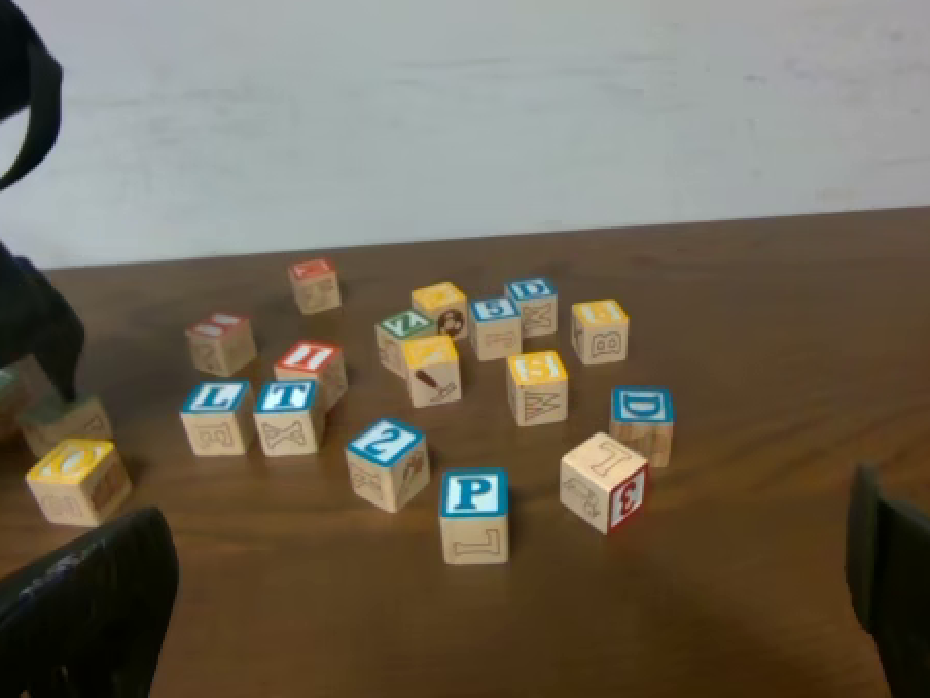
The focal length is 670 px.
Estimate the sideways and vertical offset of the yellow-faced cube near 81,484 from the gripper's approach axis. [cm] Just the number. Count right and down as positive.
-20.2, 12.8
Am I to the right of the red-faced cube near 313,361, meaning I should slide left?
yes
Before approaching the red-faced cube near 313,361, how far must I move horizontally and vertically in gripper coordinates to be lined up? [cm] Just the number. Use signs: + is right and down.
-11.6, 11.3
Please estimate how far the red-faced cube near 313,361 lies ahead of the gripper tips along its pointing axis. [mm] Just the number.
279
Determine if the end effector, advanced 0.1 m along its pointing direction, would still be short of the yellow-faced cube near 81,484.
yes
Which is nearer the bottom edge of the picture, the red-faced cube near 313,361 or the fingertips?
the fingertips
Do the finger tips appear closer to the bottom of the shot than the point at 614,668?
no
